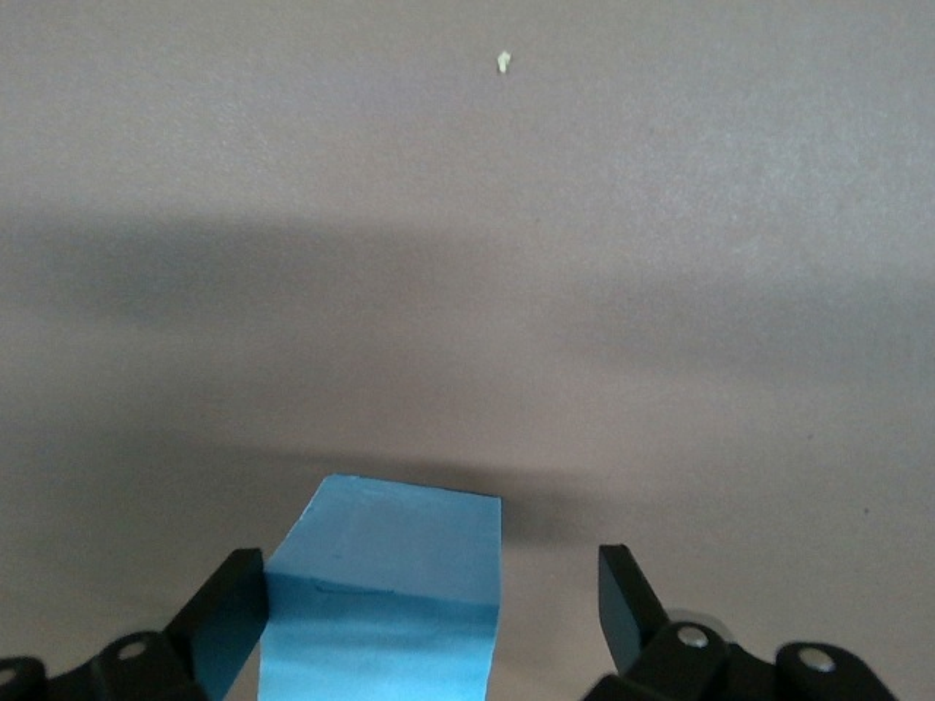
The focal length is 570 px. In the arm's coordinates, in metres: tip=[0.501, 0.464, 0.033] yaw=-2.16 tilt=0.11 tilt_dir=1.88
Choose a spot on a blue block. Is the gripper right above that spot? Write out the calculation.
Blue block: at (384, 576)
Spot straight below the gripper: (433, 558)
Error right in the image: about -0.009 m
Error up in the image: about 0.010 m, ignoring height (the point only appears below the landing spot because of the viewpoint)
Image right, in the arm's axes = (cos(yaw), sin(yaw)) = (cos(-2.16), sin(-2.16)) = (-0.556, -0.831)
Image up, in the arm's axes = (-sin(yaw), cos(yaw)) = (0.831, -0.556)
Move = error right * image right + error up * image up = -0.009 * (-0.556, -0.831) + 0.010 * (0.831, -0.556) = (0.013, 0.002) m
Goal = tip + move = (0.501, 0.464) + (0.013, 0.002) = (0.514, 0.466) m
Distance to move = sqrt(0.013^2 + 0.002^2) = 0.013 m
Lined up (within 0.02 m)? 0.013 < 0.02, so yes
